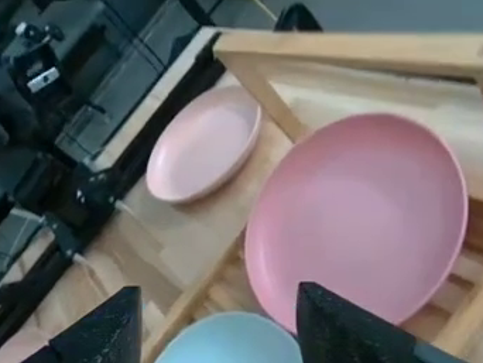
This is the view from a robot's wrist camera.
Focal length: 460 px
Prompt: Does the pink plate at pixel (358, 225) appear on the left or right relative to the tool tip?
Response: Right.

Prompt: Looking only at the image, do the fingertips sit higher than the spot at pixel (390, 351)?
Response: Yes.

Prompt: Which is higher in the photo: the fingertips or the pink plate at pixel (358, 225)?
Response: The pink plate at pixel (358, 225).

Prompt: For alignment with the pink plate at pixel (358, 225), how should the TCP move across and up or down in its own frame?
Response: Right by 14.0 centimetres, down by 7.7 centimetres.

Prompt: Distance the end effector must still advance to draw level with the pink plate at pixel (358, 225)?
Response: About 26.1 centimetres.

